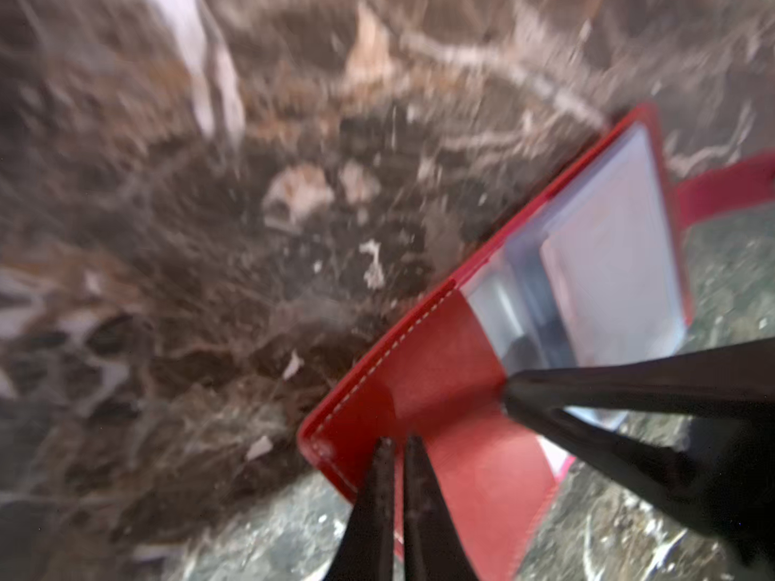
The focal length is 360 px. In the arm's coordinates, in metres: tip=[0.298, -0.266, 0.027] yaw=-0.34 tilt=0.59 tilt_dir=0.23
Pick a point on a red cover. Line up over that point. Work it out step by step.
Red cover: pixel (425, 384)
Going straight down, the gripper lands at: (378, 429)
Gap right in the picture: about 0.014 m
Gap up in the picture: about 0.011 m
Picture right, in the arm's axes = (cos(yaw), sin(yaw)) = (cos(-0.34), sin(-0.34)) = (0.943, -0.333)
Picture up, in the arm's axes = (-sin(yaw), cos(yaw)) = (0.333, 0.943)
Move = gap right * picture right + gap up * picture up = 0.014 * (0.943, -0.333) + 0.011 * (0.333, 0.943) = (0.017, 0.006) m
New position = tip + move = (0.298, -0.266) + (0.017, 0.006) = (0.315, -0.260) m
Length of the move = sqrt(0.017^2 + 0.006^2) = 0.018 m
Lined up already (within 0.02 m)? 0.018 < 0.02, so yes
